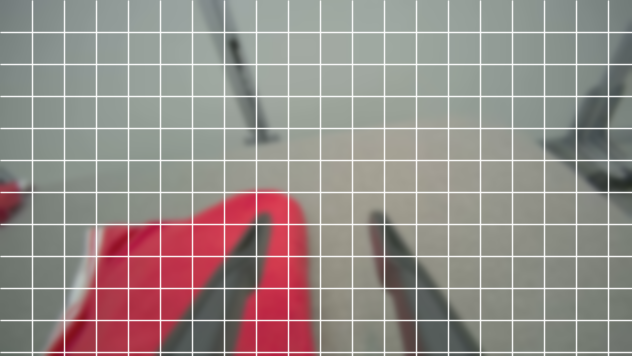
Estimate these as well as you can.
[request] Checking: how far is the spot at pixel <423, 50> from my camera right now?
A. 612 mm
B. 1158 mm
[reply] A
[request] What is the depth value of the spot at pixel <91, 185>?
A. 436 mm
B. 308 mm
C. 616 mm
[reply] A
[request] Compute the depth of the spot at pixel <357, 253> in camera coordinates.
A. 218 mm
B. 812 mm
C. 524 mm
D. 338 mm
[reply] A
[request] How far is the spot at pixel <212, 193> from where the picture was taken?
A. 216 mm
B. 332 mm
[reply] B
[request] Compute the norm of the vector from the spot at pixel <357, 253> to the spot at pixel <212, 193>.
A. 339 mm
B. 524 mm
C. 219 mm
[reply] C
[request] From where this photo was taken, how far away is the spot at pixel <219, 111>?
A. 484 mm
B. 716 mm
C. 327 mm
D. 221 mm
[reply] B
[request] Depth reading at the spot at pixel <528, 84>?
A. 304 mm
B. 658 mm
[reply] B
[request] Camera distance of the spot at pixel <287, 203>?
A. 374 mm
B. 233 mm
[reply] B
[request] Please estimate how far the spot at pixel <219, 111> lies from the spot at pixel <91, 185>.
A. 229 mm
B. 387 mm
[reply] B
